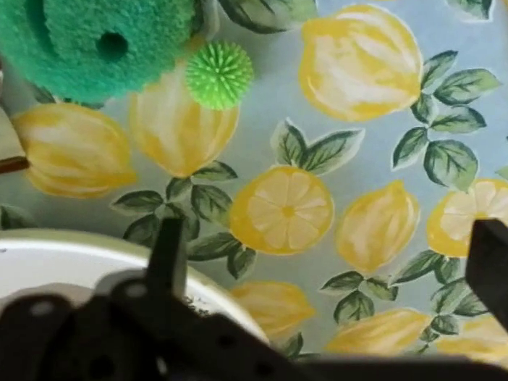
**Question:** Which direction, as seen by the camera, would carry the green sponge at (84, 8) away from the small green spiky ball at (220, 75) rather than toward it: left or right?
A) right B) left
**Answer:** B

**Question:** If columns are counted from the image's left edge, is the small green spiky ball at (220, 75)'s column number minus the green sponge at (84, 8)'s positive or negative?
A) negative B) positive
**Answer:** B

